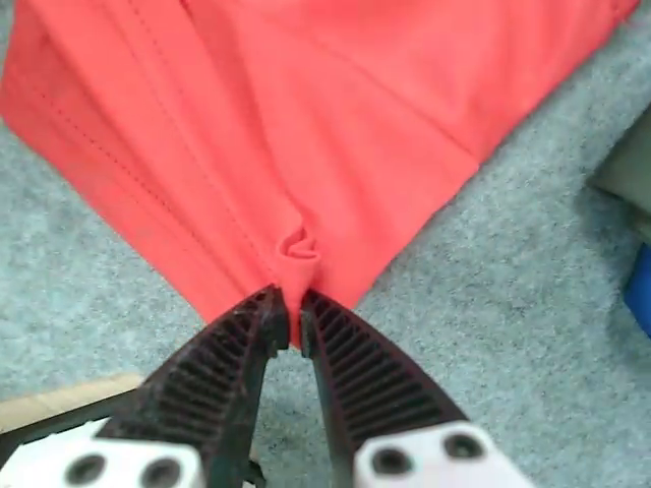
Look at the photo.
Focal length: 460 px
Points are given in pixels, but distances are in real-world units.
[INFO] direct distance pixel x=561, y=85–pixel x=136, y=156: 0.14 meters
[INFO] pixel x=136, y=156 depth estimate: 0.15 meters
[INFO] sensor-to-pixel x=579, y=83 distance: 0.16 meters
